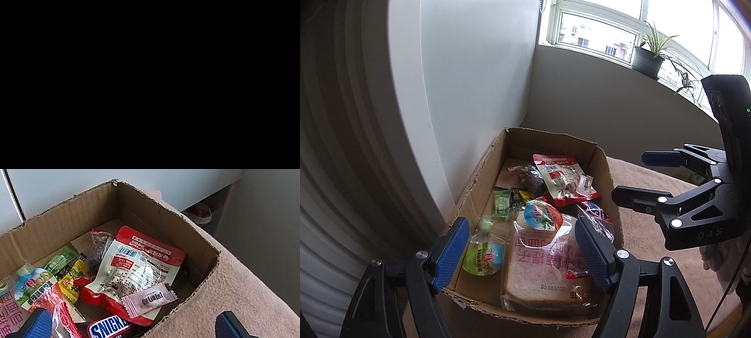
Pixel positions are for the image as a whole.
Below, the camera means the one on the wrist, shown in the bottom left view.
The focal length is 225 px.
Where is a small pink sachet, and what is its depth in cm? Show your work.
Position in the image: (149, 299)
Edges: (145, 289), (153, 310)
Span in the image = √((153 - 145)² + (310 - 289)²) = 22 px
True span ≈ 2.1 cm
Depth = focal length · true span / span in the image = 225 · 2.1 / 22 = 21.5 cm
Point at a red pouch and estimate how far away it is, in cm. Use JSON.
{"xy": [134, 272], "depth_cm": 21.5}
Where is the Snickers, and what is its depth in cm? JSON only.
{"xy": [109, 330], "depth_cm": 16.9}
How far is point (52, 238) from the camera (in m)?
0.262
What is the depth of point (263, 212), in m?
0.618
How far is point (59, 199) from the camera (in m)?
0.292
